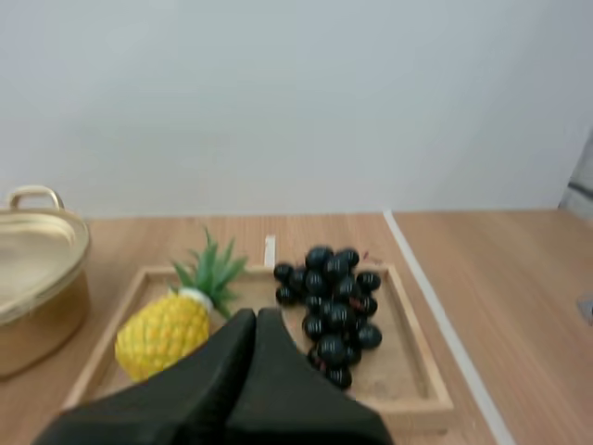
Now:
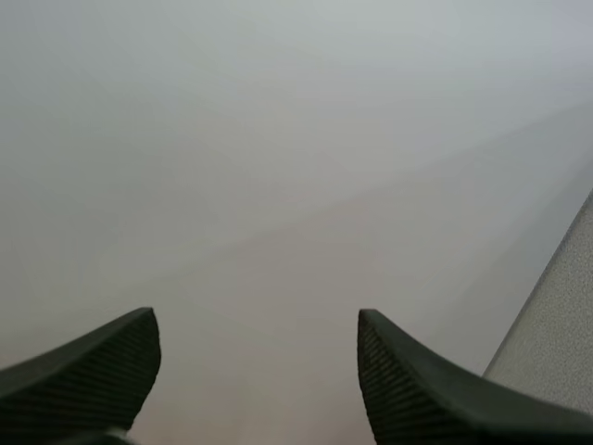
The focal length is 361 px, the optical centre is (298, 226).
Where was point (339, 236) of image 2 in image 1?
out of view
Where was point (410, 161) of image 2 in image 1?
out of view
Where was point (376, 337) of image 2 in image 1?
on the gripper
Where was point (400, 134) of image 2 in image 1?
out of view
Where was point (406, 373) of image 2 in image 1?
on the gripper
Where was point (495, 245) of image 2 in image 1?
out of view
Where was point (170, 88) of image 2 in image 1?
out of view
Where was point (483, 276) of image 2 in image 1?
out of view
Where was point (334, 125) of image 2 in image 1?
out of view
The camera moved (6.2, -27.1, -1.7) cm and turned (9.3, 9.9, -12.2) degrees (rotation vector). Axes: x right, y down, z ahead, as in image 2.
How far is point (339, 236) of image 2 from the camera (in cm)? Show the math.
Match in image 1: out of view, so can't triangulate
Depth by eye ≈ 39.7 cm
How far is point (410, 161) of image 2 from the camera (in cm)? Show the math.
Match in image 1: out of view, so can't triangulate
Depth by eye ≈ 37.0 cm
